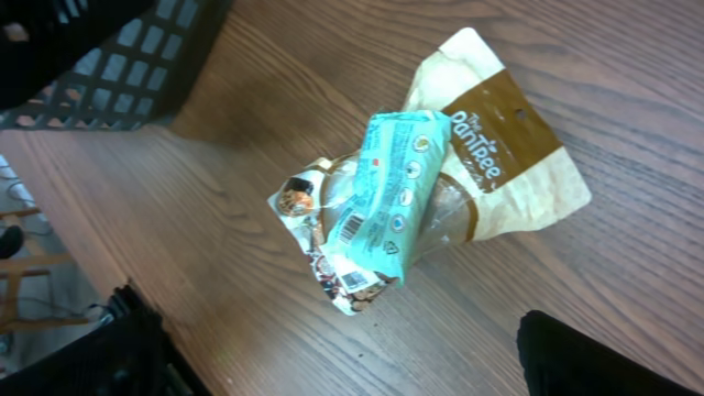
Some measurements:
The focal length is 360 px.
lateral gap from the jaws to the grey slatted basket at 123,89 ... Left 0.22 metres
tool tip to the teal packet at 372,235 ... 0.17 metres
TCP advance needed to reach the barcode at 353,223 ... 0.18 metres
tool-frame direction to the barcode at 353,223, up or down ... Down
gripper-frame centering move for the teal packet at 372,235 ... Right 0.02 metres, down 0.06 metres
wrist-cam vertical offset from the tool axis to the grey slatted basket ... Up 0.02 metres
